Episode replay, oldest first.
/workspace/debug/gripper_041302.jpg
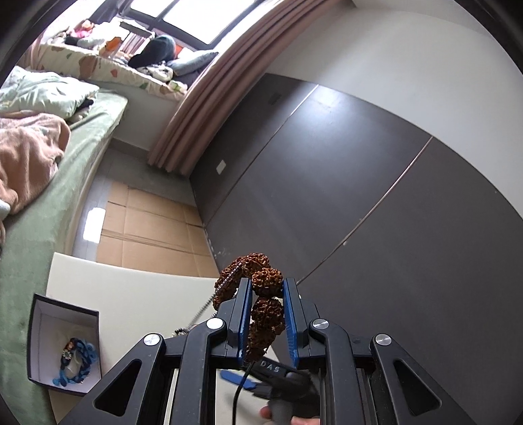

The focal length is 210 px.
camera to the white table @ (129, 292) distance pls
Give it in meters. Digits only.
0.287
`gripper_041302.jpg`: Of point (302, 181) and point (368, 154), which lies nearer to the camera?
point (368, 154)
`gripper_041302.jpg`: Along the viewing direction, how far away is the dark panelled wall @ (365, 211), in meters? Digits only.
0.676
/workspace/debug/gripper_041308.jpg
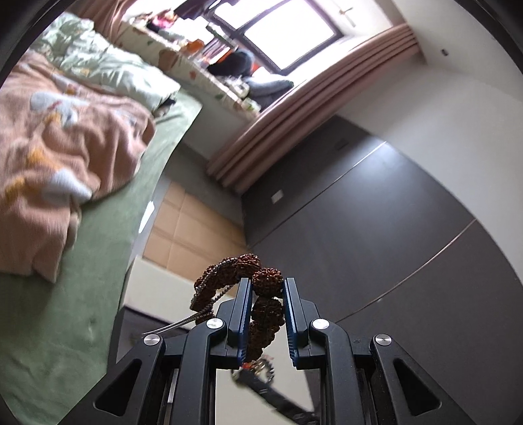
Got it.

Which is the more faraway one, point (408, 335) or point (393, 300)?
point (393, 300)
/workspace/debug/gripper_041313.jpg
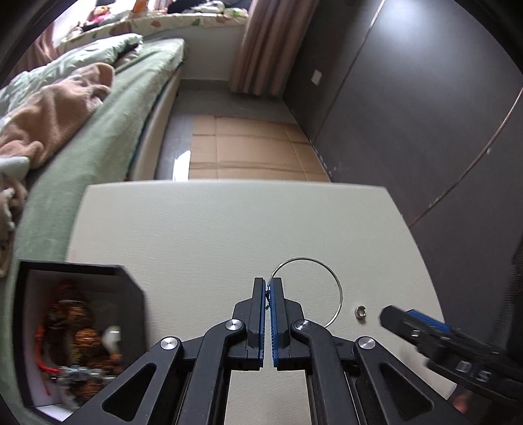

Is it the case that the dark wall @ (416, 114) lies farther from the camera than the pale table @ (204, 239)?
yes
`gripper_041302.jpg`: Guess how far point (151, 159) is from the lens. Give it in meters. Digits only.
1.443
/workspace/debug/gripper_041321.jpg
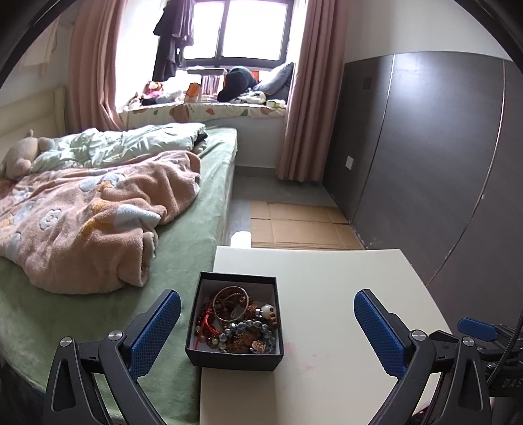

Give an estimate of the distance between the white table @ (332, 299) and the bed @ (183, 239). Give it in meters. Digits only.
0.304
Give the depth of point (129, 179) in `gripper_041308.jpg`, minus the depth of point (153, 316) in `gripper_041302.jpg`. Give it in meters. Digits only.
0.105
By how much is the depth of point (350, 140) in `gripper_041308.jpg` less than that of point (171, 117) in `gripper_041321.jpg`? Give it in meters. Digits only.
0.217
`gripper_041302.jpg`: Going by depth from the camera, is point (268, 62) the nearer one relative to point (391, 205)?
no
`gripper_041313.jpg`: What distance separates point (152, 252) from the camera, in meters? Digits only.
0.163
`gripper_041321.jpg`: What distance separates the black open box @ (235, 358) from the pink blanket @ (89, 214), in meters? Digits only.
0.331
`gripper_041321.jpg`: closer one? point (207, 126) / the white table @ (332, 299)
white table @ (332, 299)
